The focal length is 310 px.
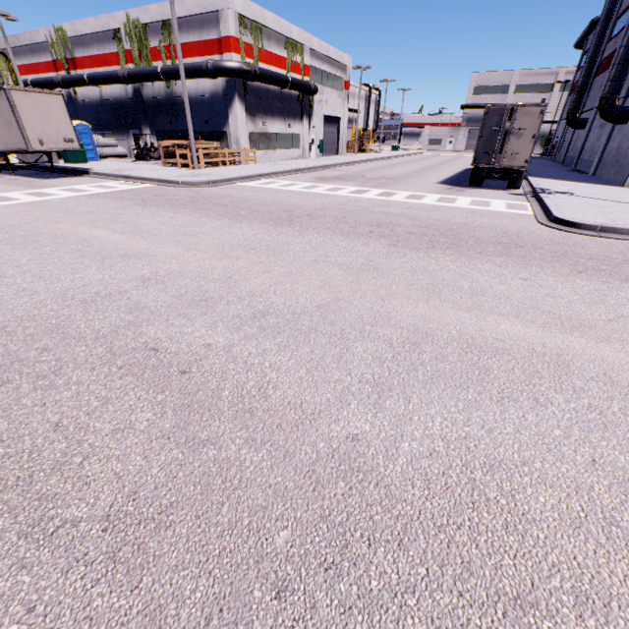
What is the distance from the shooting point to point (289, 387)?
11.3ft

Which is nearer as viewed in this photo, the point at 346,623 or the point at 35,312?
the point at 346,623

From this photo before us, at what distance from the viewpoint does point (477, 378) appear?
11.9ft

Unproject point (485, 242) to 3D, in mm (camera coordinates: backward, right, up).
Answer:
(-8539, 4630, 1961)

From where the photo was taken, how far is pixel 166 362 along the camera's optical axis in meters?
3.79

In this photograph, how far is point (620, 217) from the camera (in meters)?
10.5

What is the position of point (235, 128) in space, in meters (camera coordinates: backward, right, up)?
(-26.00, -6.54, 15.40)

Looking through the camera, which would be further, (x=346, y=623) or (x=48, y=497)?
(x=48, y=497)

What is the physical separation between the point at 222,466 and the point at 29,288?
5358 mm

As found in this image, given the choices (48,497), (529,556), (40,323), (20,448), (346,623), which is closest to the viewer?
(346,623)

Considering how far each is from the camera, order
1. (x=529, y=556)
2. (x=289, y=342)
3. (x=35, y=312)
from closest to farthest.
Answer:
(x=529, y=556) → (x=289, y=342) → (x=35, y=312)

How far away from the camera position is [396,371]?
3717 mm

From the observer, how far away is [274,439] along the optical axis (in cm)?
285

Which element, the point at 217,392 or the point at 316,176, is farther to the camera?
the point at 316,176

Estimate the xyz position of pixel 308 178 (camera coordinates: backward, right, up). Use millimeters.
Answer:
(-20766, -422, 8988)

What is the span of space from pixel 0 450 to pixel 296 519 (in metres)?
2.62

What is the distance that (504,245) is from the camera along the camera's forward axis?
834 centimetres

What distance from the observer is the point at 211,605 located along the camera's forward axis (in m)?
1.84

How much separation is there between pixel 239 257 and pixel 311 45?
3563 centimetres

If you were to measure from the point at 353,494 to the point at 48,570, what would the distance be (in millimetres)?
2030

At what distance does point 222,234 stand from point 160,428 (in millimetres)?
6704

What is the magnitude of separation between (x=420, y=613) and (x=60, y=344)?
4686 mm

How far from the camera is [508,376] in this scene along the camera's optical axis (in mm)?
3682
